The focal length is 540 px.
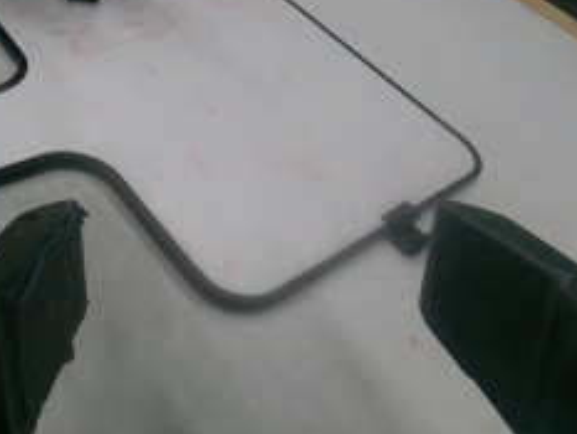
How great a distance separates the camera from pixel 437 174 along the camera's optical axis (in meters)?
0.241

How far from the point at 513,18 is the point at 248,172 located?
28.6 cm

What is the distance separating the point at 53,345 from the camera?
7.8 centimetres

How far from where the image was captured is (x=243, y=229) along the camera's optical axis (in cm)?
18.3

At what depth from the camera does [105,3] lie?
0.245 metres

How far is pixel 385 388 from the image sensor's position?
0.167 m

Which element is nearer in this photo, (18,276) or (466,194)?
(18,276)

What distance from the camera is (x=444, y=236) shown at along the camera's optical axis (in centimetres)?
9.9

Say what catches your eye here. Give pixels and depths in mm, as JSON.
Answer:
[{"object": "small black clip", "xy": [404, 226], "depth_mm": 211}, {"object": "board", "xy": [209, 85], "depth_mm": 229}]

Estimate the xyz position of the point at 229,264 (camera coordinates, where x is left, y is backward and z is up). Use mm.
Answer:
(19, -171, -15)

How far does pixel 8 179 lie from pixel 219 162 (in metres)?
0.074

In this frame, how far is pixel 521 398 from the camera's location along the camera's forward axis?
0.269ft

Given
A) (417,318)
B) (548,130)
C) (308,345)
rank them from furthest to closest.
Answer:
(548,130), (417,318), (308,345)

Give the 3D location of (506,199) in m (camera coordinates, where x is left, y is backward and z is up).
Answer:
(-0.094, -0.252, 0.008)

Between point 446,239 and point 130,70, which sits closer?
point 446,239

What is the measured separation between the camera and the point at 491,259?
88mm

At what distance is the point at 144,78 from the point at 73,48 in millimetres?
33

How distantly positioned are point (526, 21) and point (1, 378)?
0.424 m
